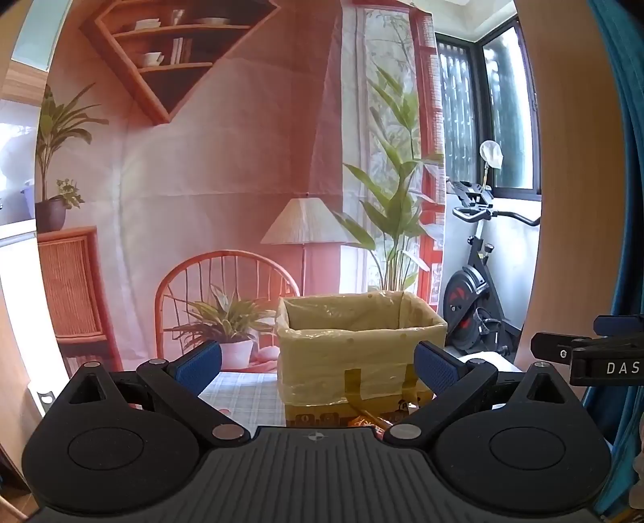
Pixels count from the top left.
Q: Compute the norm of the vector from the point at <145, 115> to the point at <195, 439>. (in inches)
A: 29.8
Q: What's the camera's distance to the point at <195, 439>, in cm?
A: 5.5
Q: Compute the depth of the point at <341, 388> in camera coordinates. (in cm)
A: 47.8
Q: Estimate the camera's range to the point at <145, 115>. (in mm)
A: 568
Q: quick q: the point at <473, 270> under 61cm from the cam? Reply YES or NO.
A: NO
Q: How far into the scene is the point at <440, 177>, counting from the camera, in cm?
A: 87.7
